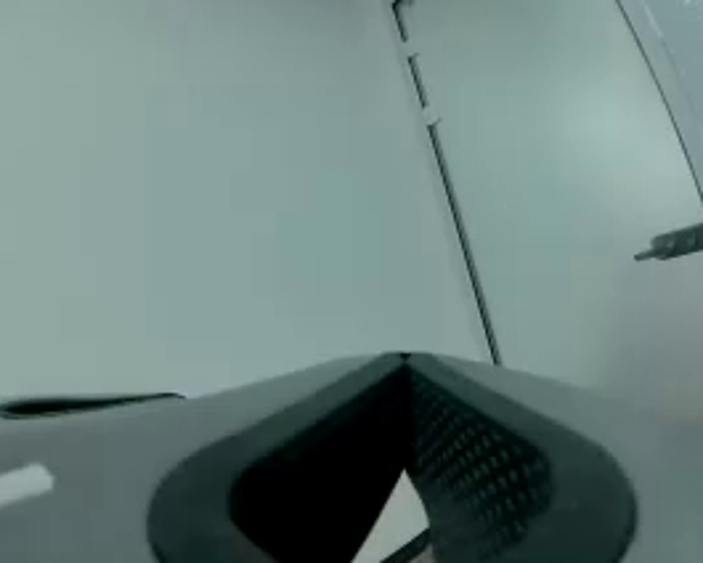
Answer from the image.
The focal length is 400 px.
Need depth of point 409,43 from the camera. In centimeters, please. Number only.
153.2
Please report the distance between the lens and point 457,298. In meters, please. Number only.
1.651
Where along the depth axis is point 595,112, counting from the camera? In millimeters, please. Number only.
985
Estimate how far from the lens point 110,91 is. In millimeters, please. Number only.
1255
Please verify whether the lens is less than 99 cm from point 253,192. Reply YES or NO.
NO.
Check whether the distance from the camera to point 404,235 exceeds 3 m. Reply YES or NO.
NO.
